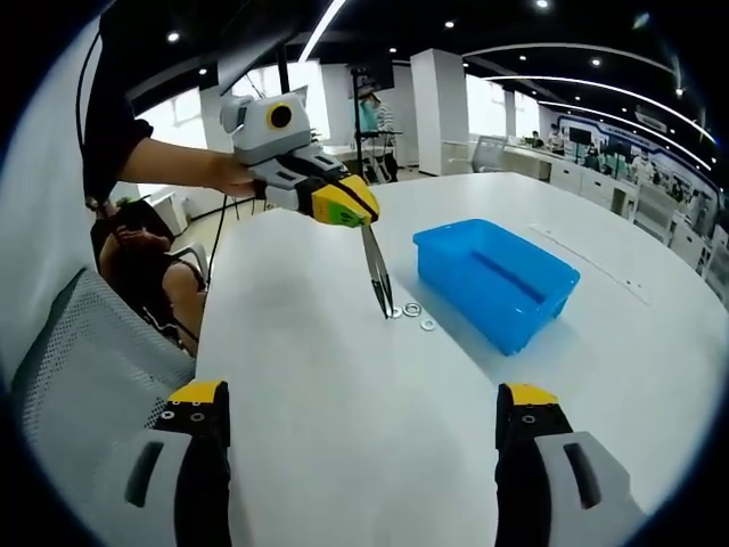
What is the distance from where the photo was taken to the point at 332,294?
0.28m

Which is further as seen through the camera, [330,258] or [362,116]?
[362,116]

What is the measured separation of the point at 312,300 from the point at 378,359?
0.11 metres

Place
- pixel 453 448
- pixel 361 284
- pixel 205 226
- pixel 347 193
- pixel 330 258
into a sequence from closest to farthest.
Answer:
pixel 453 448
pixel 347 193
pixel 361 284
pixel 330 258
pixel 205 226

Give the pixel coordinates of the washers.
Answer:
(410, 311)

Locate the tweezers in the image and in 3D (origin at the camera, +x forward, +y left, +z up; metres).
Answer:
(376,275), at (0.206, -0.009, 0.003)

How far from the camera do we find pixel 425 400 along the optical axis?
0.521 feet

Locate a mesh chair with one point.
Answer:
(68, 365)

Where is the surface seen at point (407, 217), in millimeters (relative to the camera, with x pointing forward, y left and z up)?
(457, -81, 120)

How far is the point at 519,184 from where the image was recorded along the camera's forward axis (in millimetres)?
709

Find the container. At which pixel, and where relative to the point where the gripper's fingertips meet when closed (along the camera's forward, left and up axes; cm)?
[501, 279], offset (14.0, -16.4, 6.0)

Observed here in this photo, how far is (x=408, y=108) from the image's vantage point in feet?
12.53

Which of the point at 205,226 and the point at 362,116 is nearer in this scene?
the point at 362,116

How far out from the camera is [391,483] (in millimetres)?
109

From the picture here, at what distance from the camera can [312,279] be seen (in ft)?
1.00

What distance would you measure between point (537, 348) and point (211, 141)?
15.468 ft

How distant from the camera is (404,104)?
12.349ft

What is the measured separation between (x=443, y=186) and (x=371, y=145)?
5.532ft

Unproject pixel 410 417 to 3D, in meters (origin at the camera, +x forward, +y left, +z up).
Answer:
(0.149, -0.032, -0.099)

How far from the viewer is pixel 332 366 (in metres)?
0.19

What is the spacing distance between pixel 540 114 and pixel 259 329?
23.957ft
